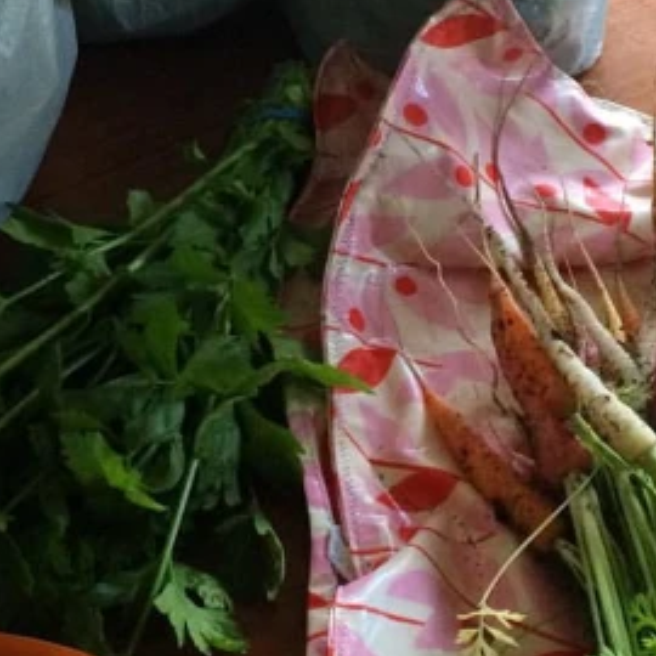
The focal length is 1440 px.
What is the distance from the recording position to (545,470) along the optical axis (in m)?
0.65

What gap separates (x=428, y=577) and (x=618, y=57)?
361mm

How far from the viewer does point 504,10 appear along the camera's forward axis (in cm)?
74

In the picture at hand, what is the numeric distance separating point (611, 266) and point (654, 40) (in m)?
0.17

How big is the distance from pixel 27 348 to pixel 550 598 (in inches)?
9.8

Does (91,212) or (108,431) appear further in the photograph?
(91,212)

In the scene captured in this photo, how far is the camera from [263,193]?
0.71 metres

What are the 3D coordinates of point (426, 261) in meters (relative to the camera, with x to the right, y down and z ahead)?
(0.05, -0.03, 0.73)

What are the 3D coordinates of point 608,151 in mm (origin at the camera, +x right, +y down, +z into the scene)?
(148, -94, 779)

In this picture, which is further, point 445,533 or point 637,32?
point 637,32

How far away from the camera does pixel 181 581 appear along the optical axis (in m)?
0.59

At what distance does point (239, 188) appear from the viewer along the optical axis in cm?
70

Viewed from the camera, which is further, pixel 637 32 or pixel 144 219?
pixel 637 32

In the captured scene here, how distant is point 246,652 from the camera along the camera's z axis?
61 cm

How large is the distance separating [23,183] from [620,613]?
1.13 ft

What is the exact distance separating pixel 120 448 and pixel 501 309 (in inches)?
7.7

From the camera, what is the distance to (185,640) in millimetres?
606

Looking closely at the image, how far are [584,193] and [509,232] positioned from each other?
0.06 metres

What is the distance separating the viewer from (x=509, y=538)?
65cm

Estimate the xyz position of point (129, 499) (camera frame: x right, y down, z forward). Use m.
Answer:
(-0.08, 0.07, 0.58)

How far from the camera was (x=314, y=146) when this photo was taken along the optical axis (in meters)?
0.75
